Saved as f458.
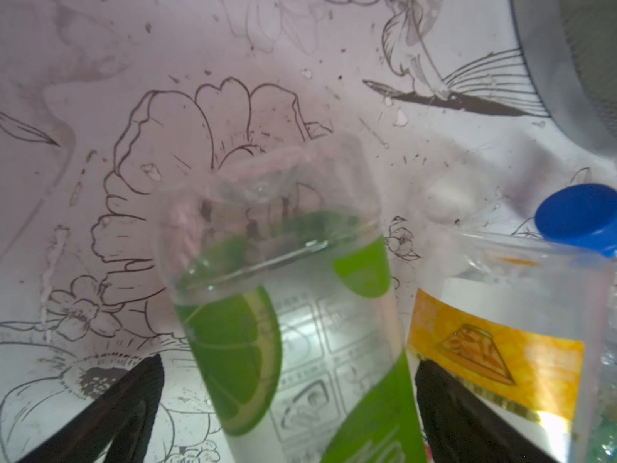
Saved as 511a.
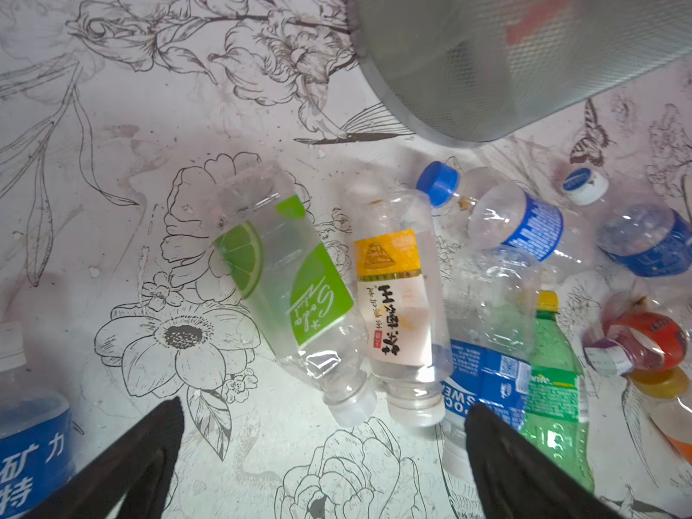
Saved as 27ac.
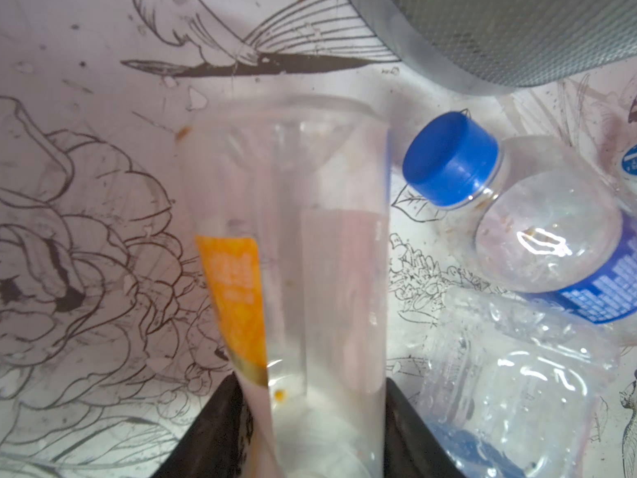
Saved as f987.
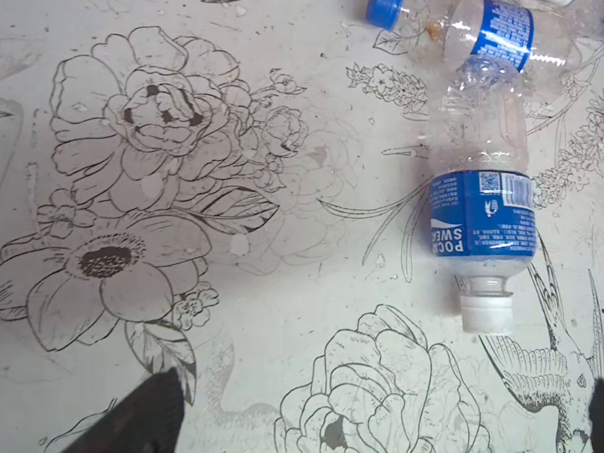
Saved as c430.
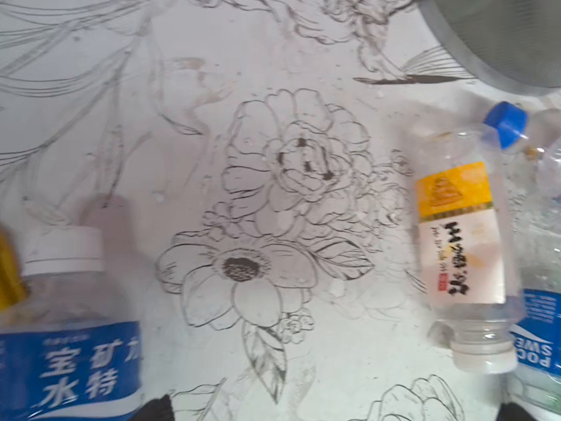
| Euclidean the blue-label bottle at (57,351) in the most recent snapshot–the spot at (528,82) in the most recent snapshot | 35.3 centimetres |
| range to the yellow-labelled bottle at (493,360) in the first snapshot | 9.7 centimetres |
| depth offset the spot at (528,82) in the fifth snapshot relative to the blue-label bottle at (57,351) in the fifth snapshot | 10.8 centimetres |
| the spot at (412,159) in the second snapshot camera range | 27.0 centimetres |
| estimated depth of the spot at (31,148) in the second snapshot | 16.3 centimetres |
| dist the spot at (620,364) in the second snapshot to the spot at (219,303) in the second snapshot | 37.8 centimetres |
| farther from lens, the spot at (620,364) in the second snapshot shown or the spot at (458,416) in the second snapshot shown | the spot at (620,364) in the second snapshot shown |
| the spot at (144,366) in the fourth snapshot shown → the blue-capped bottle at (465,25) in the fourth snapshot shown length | 26.7 centimetres |
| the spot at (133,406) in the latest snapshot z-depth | 17.1 centimetres |
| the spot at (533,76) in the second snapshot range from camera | 18.7 centimetres |
